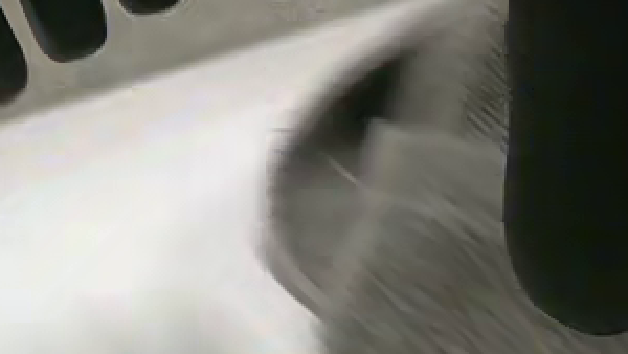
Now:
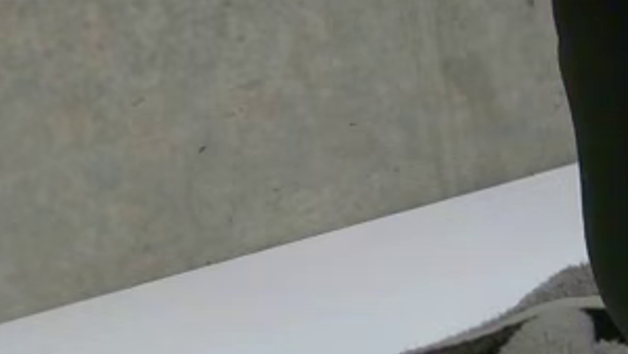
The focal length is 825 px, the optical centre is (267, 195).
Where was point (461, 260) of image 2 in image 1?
[33, 178]
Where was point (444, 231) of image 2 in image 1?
[27, 146]
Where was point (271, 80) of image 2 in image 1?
out of view
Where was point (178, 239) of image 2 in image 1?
out of view
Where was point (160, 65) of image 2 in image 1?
out of view
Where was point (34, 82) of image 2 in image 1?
out of view
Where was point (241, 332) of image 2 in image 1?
out of view
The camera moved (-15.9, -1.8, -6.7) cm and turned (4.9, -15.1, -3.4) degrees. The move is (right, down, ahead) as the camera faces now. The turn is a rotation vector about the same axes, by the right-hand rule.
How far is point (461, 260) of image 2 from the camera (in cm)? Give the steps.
In image 1: (33, 178)
Lens distortion: small
Without the rotation = (33, 178) rotated by (-4.9, 15.1, 3.4) degrees = (256, 241)
Shift in x = 256 - 461 = -205 px
Pixels from centre = 256 - 267 = -11 px
Depth = (focal length × move right - pixels from centre × move ahead) / shift = (825 × (-15.9) - (-11) × (-6.7)) / (-205) = (-13117.5 - 73.7) / (-205) = -13191.2 / (-205) = 64.3 cm
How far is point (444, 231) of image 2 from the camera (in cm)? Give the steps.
In image 1: (27, 146)
Lens distortion: small
Without the rotation = (27, 146) rotated by (-4.9, 15.1, 3.4) degrees = (252, 210)
Shift in x = 252 - 444 = -192 px
Pixels from centre = 252 - 267 = -15 px
Depth = (focal length × move right - pixels from centre × move ahead) / shift = (825 × (-15.9) - (-15) × (-6.7)) / (-192) = (-13117.5 - 100.5) / (-192) = -13218 / (-192) = 68.8 cm
